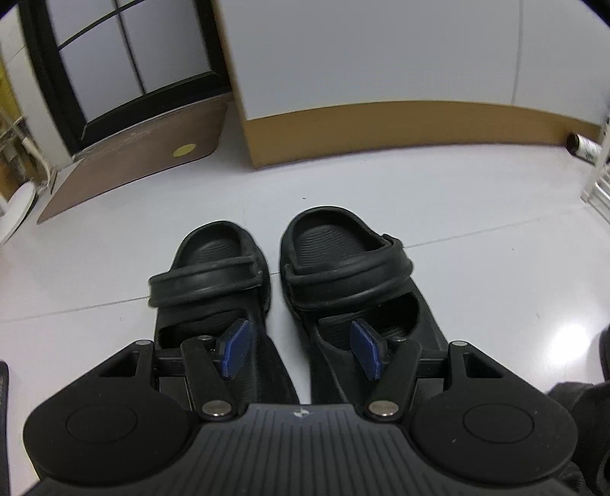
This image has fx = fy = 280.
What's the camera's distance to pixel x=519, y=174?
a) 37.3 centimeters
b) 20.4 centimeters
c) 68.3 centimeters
a
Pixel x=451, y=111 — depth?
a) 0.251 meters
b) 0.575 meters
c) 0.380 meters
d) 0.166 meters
c
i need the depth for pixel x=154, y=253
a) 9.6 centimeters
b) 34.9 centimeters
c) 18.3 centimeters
b
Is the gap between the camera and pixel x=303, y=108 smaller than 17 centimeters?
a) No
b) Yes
a
